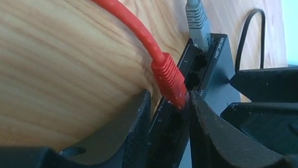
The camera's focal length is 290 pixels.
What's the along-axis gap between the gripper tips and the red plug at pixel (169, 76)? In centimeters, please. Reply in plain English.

Something like 0.6 centimetres.

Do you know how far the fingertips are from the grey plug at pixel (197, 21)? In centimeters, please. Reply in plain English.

Estimated at 5.0 centimetres.

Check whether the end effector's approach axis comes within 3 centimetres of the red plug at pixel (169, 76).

yes

